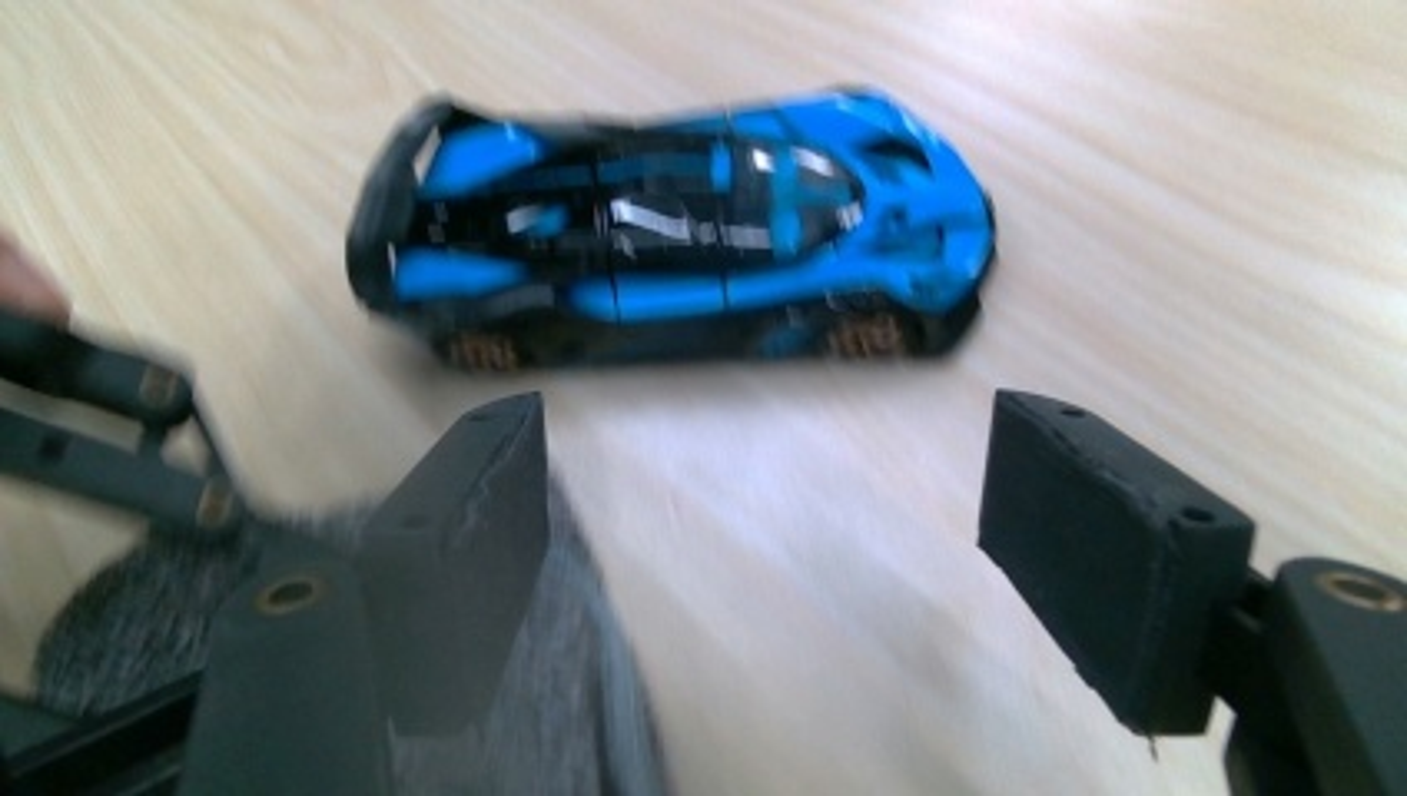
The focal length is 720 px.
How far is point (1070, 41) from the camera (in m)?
0.212
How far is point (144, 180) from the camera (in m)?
0.246
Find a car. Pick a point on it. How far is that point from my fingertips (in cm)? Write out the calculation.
Where the fingertips would meet: pixel (759, 439), depth ≈ 11.2 cm
Car: pixel (768, 230), depth ≈ 16.2 cm
Ahead = object depth - fingertip depth = 16.2 - 11.2 = 5.0 cm
Right of the fingertips ≈ 0.6 cm
Down from the fingertips ≈ -4.4 cm
Distance = √(ahead² + right² + down²) = √(5.0² + 0.6² + (-4.4)²) = 6.7 cm
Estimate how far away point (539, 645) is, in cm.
14.5
